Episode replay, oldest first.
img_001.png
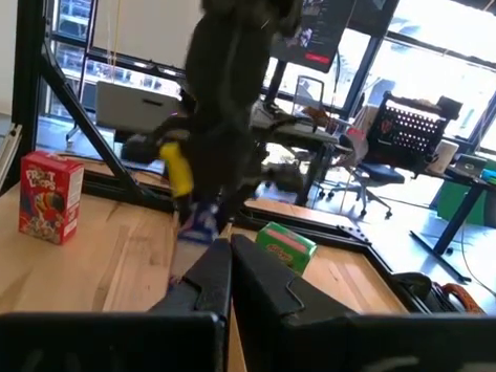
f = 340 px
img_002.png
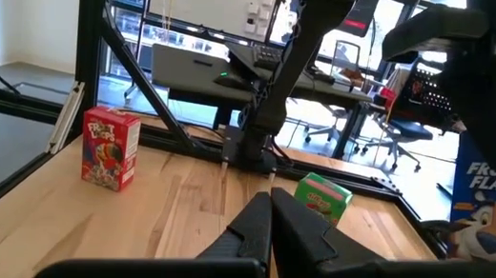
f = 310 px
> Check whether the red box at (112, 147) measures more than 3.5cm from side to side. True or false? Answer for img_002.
True
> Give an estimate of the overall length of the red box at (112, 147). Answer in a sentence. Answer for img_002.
It comes to about 12.7cm.
